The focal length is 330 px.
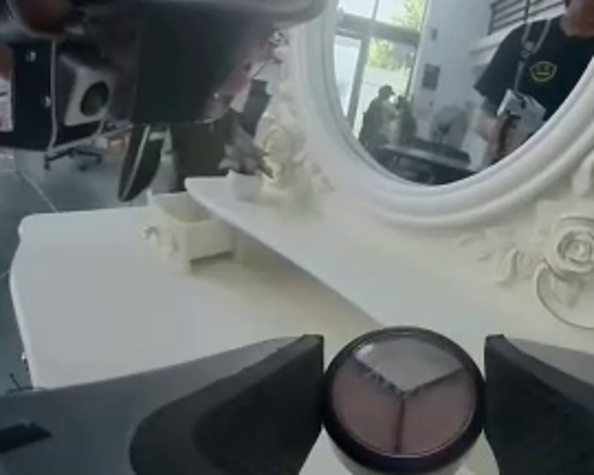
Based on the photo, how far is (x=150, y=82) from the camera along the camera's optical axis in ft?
0.503

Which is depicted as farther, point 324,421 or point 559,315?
point 559,315

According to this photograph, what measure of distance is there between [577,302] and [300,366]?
334 millimetres

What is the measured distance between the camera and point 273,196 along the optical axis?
633mm

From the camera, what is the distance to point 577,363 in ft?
0.193

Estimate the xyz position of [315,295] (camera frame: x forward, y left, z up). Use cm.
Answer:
(51.5, -2.6, -8.7)

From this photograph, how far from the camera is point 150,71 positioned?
5.83 inches

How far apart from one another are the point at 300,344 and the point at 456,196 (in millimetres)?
315

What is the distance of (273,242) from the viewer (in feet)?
1.511

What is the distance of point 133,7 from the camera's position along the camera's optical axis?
0.368 feet

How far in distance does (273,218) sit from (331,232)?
93 mm

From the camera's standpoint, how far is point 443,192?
0.363m

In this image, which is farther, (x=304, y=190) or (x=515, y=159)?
(x=304, y=190)

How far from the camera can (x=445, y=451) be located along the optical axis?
81mm

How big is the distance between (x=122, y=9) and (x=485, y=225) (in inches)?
14.47

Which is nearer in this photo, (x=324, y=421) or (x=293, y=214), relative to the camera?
(x=324, y=421)

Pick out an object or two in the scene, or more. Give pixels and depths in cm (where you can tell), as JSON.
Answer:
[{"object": "compact", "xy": [401, 403], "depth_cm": 8.9}, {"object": "oval mirror", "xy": [471, 14]}]

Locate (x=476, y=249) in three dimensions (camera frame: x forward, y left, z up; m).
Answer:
(0.354, -0.206, -0.020)
